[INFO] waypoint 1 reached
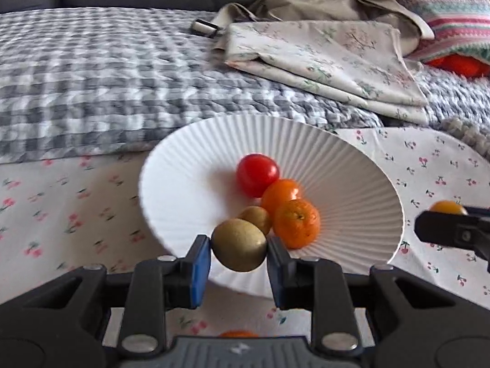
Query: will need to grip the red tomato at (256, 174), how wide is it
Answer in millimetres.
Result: 39
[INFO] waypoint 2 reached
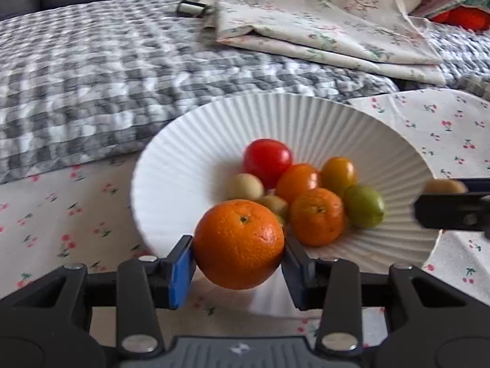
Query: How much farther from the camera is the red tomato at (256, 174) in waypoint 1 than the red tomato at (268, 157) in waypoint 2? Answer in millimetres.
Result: 41
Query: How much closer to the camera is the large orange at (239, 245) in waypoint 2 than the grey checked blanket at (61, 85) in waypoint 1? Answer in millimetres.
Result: 203
